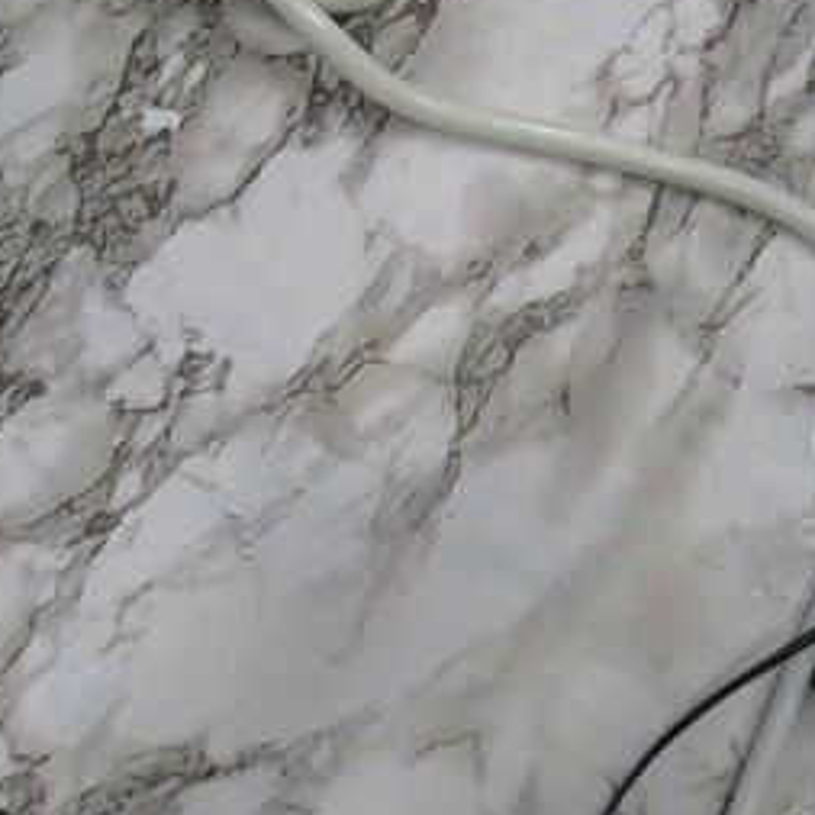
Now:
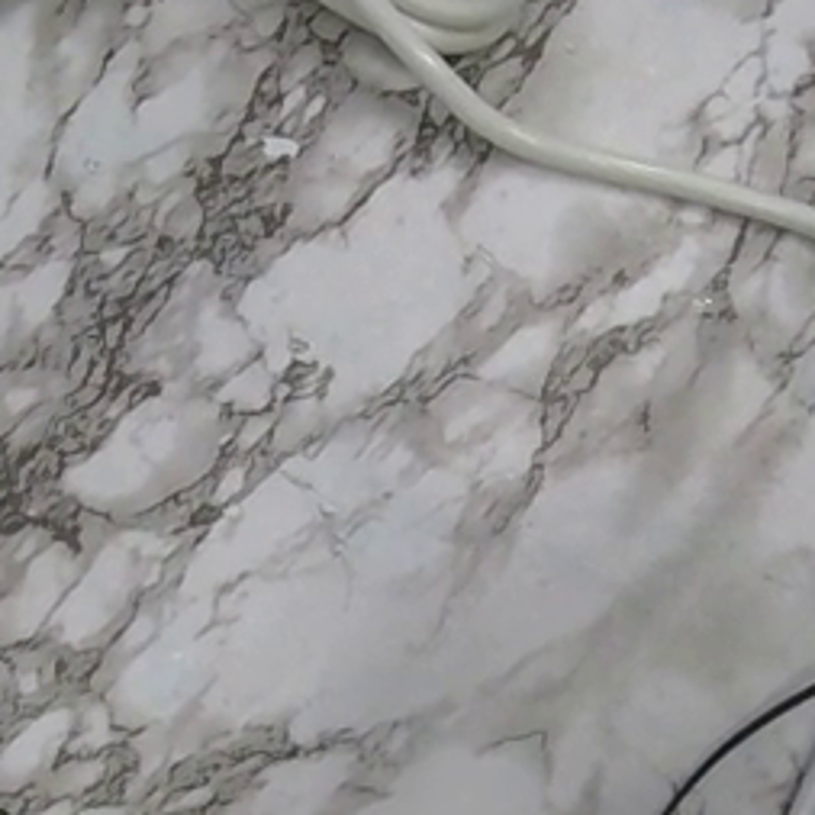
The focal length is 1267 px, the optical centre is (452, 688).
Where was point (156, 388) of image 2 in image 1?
[39, 387]
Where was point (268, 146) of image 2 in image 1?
[148, 118]
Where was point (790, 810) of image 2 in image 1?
[733, 801]
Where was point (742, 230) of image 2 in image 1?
[657, 195]
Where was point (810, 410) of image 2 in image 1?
[734, 383]
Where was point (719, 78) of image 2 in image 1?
[626, 33]
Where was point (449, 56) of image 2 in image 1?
[337, 15]
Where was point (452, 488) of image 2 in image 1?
[365, 481]
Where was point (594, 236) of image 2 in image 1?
[502, 207]
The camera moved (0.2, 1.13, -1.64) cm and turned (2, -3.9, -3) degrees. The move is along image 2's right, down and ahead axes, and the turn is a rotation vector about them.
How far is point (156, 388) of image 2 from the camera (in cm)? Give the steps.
In image 1: (39, 387)
Lens distortion: small
With the camera's turn undone = (39, 387) rotated by (-2, 3.9, 3) degrees = (150, 420)
Shift in y = 420 - 388 = 32 px
Pixels from centre = 420 - 688 = -268 px
Depth = (focal length · move down - pixels from centre · move ahead) / shift = (1267 · 1.13 - (-268) · (-1.64)) / 32 = (1431.71 - 439.52) / 32 = 992.19 / 32 = 31.0 cm
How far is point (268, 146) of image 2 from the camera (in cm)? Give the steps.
In image 1: (148, 118)
Lens distortion: small
With the camera's turn undone = (148, 118) rotated by (-2, 3.9, 3) degrees = (270, 165)
Shift in y = 165 - 146 = 19 px
Pixels from centre = 165 - 688 = -523 px
Depth = (focal length · move down - pixels from centre · move ahead) / shift = (1267 · 1.13 - (-523) · (-1.64)) / 19 = (1431.71 - 857.72) / 19 = 573.99 / 19 = 30.2 cm
